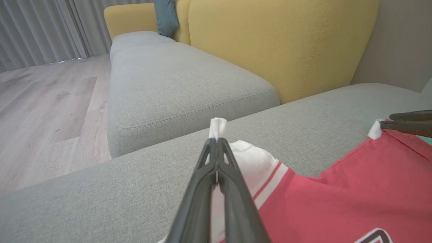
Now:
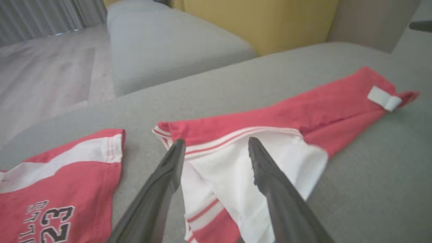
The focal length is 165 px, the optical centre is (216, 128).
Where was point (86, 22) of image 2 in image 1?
[90, 51]
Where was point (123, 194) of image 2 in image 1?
out of view
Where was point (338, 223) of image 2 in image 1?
out of view
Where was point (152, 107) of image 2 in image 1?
[159, 202]
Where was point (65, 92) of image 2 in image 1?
[56, 125]
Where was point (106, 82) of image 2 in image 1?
[103, 116]
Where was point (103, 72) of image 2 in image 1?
[101, 103]
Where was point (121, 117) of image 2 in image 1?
[107, 224]
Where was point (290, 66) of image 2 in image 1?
[347, 125]
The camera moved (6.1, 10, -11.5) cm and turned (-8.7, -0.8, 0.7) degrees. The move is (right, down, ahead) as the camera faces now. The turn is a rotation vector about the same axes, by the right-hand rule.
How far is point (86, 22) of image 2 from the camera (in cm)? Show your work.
Same point in image 1: (90, 51)
Lens distortion: too large to triangulate
Estimated depth ≈ 261.7 cm
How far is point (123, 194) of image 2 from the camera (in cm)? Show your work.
Same point in image 1: out of view, so can't triangulate
Estimated depth ≈ 20.0 cm
